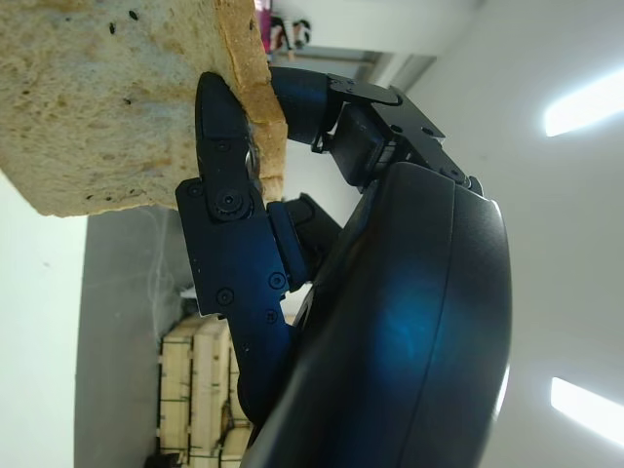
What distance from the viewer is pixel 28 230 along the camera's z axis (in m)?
0.402

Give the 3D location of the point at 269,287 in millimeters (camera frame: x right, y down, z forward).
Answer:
(-9, 14, 75)

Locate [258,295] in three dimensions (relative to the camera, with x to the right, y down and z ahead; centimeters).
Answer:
(-1.1, 1.6, 7.4)

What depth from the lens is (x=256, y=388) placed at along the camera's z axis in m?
0.069

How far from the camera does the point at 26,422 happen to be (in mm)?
392

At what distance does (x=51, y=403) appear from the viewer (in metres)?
0.443

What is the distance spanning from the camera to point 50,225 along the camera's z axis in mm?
443

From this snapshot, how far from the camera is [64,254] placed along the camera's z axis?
47.8 cm

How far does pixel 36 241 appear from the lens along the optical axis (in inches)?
16.42

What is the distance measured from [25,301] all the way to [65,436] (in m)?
0.258

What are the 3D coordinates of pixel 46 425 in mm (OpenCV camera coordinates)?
(-391, 296, 431)

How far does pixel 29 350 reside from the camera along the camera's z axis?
1.320 feet

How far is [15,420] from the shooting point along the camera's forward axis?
1.216ft
